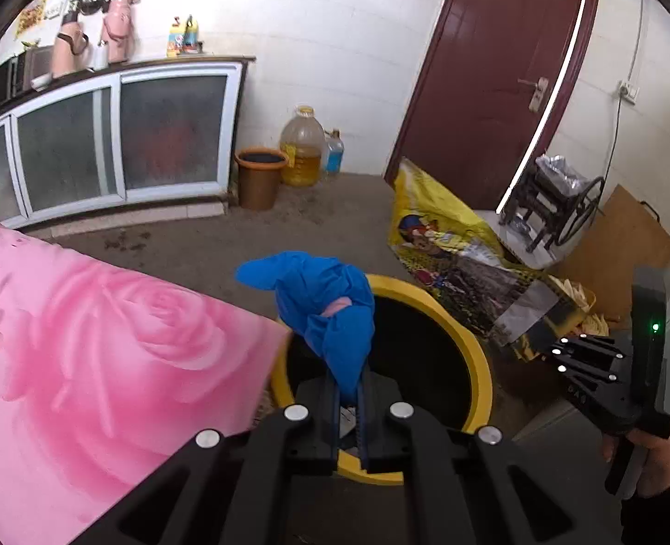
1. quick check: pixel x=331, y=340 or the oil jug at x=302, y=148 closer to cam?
pixel x=331, y=340
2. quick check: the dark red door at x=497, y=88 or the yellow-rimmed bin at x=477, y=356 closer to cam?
the yellow-rimmed bin
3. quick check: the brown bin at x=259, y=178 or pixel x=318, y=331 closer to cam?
pixel x=318, y=331
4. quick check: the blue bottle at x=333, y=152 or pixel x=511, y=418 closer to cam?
pixel x=511, y=418
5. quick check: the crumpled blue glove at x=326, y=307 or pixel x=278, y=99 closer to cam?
the crumpled blue glove at x=326, y=307
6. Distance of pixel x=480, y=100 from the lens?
roughly 117.0 cm
